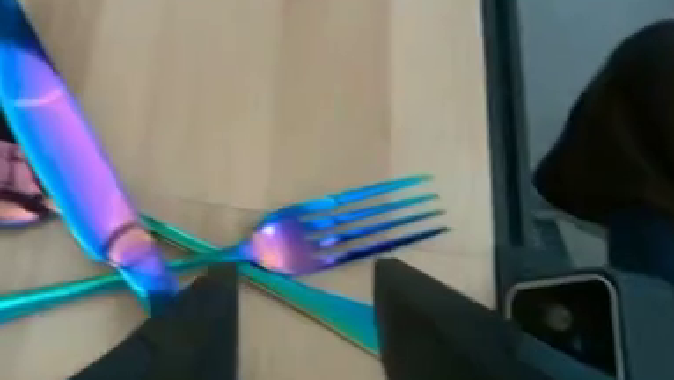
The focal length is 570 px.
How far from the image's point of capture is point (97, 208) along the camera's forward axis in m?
0.17

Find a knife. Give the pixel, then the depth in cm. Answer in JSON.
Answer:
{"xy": [62, 132], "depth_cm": 16.6}

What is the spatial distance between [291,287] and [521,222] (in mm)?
101

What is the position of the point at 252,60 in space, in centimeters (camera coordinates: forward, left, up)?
(21.7, 3.3, 5.0)

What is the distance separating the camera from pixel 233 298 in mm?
95

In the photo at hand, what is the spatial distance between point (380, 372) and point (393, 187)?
0.223 ft

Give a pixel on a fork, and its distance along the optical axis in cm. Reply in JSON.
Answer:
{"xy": [347, 217], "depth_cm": 21.1}

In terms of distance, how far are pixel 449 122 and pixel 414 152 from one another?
0.076 feet

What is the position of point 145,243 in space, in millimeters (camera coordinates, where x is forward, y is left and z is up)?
(172, 60, -17)

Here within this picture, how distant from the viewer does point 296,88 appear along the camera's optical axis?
221 millimetres

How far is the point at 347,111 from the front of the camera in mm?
226

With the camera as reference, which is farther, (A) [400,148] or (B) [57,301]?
(A) [400,148]

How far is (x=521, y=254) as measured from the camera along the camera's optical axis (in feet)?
0.76

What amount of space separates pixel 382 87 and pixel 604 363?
0.408 ft

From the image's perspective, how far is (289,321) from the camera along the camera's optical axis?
0.630ft

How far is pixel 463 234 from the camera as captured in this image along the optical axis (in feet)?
0.75

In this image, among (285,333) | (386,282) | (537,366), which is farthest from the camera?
(285,333)

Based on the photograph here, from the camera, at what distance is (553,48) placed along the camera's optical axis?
1.47 m

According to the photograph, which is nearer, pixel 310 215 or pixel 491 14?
pixel 310 215
